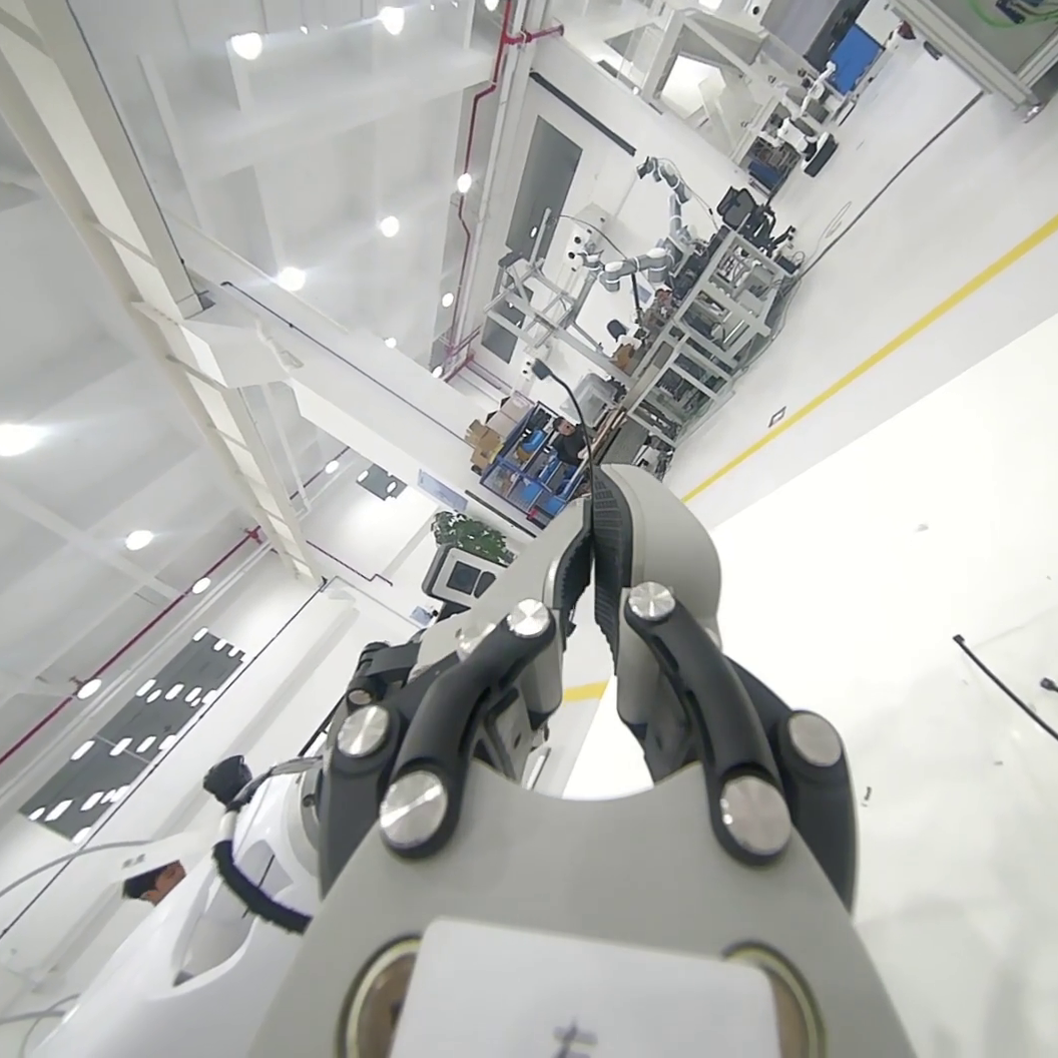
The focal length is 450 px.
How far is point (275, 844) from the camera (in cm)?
24.0
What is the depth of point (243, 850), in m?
0.25
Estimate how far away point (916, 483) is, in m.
0.39
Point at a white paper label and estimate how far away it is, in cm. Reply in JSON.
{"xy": [490, 990], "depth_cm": 4.8}
